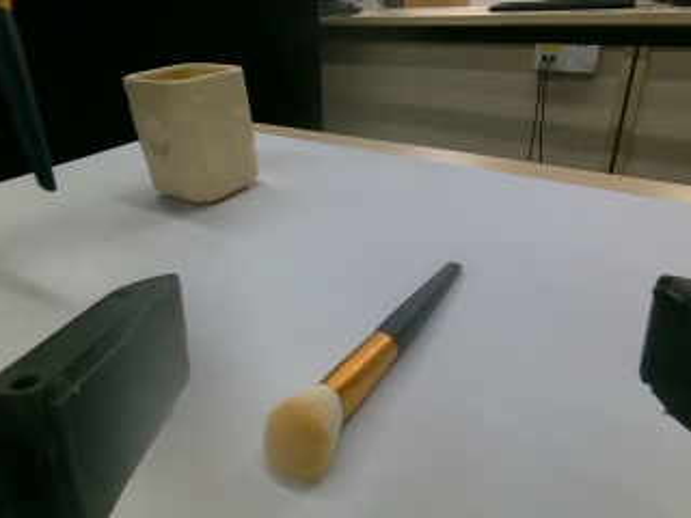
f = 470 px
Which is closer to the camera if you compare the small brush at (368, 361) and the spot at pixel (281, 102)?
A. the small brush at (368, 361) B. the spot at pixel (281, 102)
A
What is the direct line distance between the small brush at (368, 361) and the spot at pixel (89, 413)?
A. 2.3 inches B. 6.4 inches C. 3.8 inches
B
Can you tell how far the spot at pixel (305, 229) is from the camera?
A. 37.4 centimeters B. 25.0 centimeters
A
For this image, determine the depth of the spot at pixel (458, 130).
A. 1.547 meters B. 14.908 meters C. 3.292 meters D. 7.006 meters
A
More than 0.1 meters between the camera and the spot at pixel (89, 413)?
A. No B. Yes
A
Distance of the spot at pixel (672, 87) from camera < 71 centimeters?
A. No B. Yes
A
